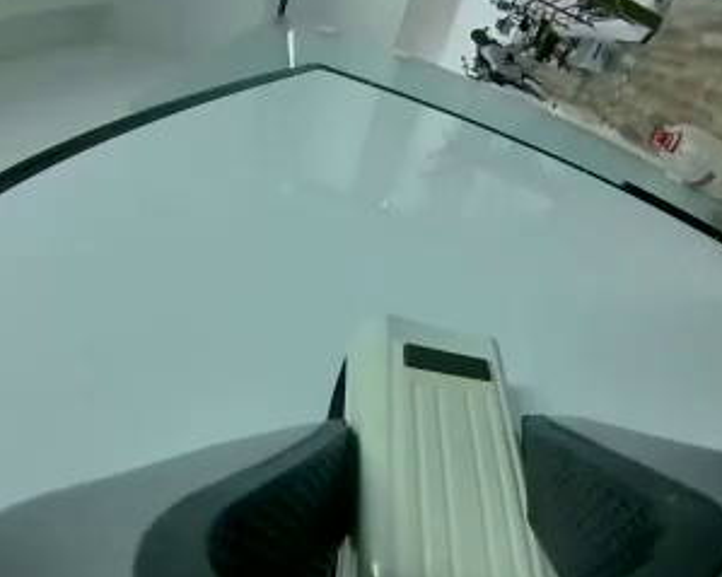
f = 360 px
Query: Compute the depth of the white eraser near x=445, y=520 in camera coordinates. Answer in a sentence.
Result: Looking through the camera, the white eraser near x=445, y=520 is about 8.6 cm away.
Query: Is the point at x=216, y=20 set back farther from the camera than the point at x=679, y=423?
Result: yes
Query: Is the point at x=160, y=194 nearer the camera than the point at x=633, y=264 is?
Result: yes
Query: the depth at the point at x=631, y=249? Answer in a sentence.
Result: Seen from the camera, the point at x=631, y=249 lies at a depth of 32.1 cm.
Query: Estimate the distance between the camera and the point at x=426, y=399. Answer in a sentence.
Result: By my estimate, the point at x=426, y=399 is 10.1 cm from the camera.
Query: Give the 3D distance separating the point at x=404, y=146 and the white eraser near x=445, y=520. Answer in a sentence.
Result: The point at x=404, y=146 and the white eraser near x=445, y=520 sit about 34.6 cm from each other.
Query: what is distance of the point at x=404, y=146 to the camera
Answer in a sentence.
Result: The range from the camera to the point at x=404, y=146 is 36.0 cm.
